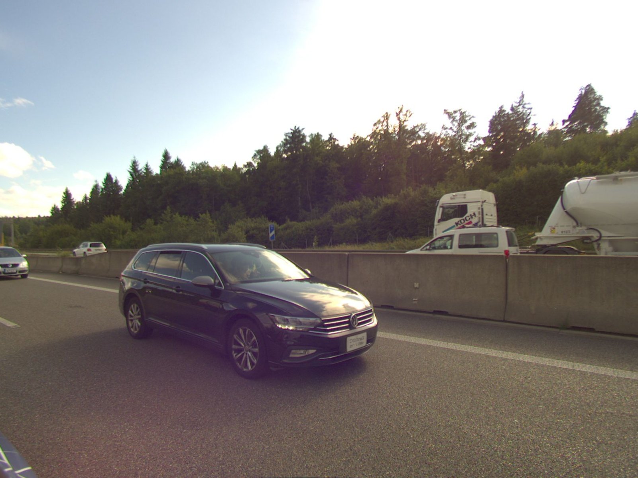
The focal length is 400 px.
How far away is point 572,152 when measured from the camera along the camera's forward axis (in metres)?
47.7

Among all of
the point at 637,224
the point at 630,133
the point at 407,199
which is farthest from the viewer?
the point at 630,133

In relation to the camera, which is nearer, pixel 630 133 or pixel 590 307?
pixel 590 307

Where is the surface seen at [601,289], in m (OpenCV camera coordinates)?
(4.43, 0.77, 6.39)

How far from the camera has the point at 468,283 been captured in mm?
7687

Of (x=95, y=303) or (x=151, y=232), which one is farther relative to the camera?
(x=151, y=232)

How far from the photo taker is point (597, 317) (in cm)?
636

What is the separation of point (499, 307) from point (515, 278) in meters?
0.58

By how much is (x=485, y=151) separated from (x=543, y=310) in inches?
2568

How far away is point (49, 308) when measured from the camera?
9333mm

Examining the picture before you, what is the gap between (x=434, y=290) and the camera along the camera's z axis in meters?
8.07

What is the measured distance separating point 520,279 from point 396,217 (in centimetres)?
3453

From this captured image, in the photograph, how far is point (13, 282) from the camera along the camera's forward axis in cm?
1644

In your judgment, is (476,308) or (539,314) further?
(476,308)

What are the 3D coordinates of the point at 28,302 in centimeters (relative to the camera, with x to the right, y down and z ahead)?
(-758, 163, 1016)

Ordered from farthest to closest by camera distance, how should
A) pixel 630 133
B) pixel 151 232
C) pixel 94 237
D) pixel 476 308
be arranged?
pixel 94 237, pixel 151 232, pixel 630 133, pixel 476 308

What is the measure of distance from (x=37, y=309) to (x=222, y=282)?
6077 mm

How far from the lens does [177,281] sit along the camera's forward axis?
489 centimetres

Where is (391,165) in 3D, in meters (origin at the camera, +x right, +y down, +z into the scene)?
(14.32, -14.17, 79.52)

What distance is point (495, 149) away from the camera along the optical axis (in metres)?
56.9

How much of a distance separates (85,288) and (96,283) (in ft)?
6.18

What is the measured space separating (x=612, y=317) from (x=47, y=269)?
2514 centimetres

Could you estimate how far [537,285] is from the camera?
6.95 metres
